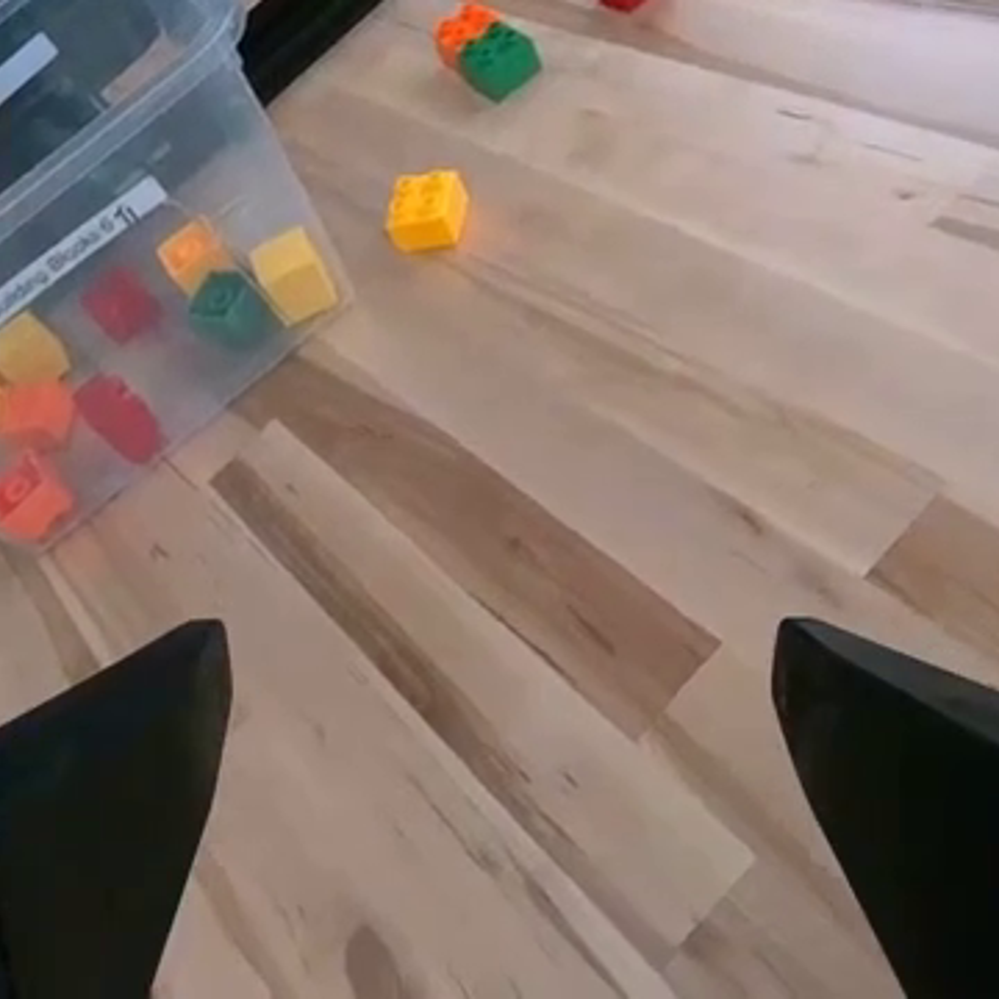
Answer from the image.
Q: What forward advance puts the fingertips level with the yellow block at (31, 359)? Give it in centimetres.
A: 26.6
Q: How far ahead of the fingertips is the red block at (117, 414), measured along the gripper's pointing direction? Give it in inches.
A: 11.9
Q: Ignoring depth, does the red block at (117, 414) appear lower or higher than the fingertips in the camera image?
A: higher
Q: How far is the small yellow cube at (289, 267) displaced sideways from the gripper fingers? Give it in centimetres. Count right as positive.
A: -7.3
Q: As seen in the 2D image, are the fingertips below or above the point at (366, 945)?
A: above
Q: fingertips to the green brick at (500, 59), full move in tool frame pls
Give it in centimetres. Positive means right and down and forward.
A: (2.7, -10.7, 43.1)
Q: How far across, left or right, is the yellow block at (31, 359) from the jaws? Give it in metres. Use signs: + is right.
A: -0.172
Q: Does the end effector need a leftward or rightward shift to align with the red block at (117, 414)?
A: left
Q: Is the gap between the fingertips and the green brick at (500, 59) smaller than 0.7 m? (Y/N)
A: Y
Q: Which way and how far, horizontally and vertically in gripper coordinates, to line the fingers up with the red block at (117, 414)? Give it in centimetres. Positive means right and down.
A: (-15.2, 5.2)
